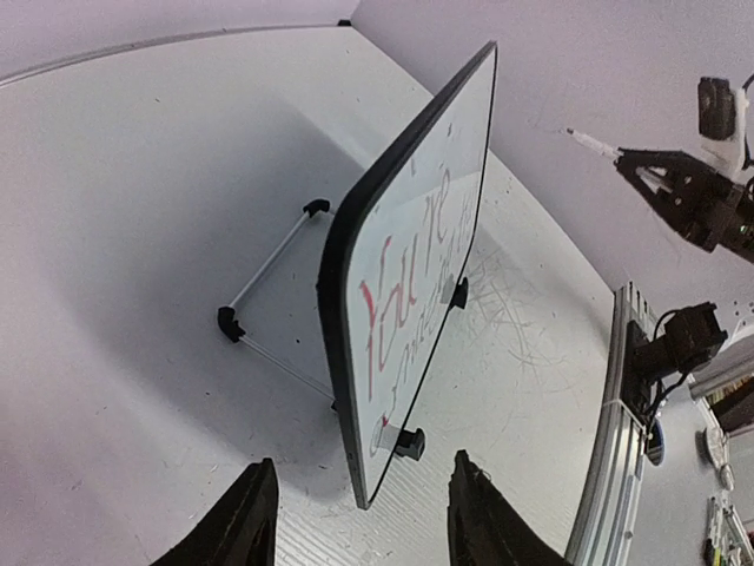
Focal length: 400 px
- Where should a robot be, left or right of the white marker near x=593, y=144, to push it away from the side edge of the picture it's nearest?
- Right
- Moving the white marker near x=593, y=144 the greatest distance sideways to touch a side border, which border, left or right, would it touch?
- Left
